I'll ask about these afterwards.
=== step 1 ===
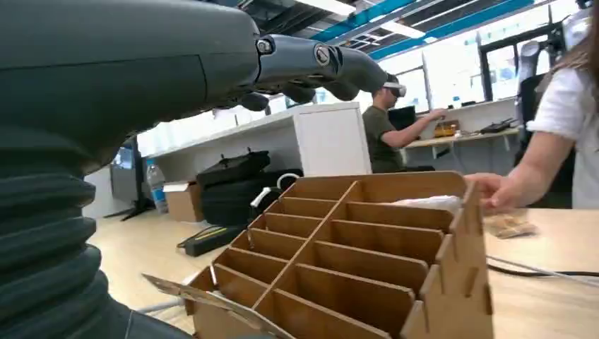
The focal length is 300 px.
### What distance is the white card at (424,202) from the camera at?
224 millimetres

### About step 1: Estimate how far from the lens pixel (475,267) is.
207 millimetres

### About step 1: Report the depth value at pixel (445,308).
170 millimetres

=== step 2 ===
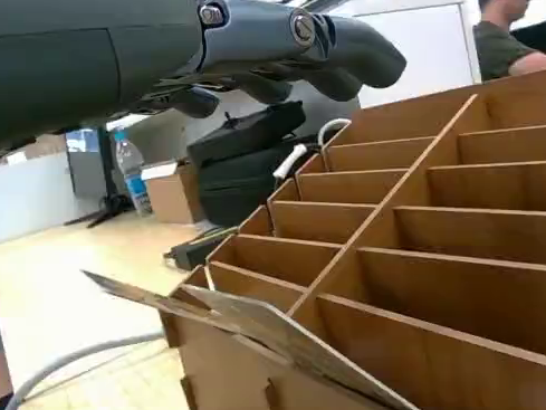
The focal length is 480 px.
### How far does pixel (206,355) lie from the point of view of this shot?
215 millimetres

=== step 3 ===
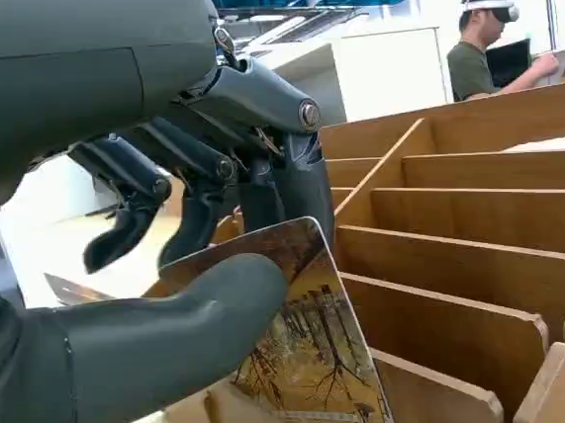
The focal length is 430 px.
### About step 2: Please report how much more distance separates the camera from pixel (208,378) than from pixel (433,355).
101 millimetres

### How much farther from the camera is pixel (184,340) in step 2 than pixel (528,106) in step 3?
49 millimetres

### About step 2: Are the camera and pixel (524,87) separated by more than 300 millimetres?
no

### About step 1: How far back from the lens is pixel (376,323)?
175 millimetres

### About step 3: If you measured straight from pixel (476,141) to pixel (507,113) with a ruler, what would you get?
19 millimetres

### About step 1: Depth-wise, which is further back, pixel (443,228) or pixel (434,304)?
pixel (443,228)

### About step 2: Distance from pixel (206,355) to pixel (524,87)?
181 millimetres

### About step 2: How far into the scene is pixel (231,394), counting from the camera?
203 millimetres

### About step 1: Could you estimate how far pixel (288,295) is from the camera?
198 millimetres

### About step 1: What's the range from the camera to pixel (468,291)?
197 millimetres

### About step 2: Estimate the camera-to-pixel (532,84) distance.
198 millimetres

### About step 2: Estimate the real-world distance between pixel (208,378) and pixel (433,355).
131 millimetres

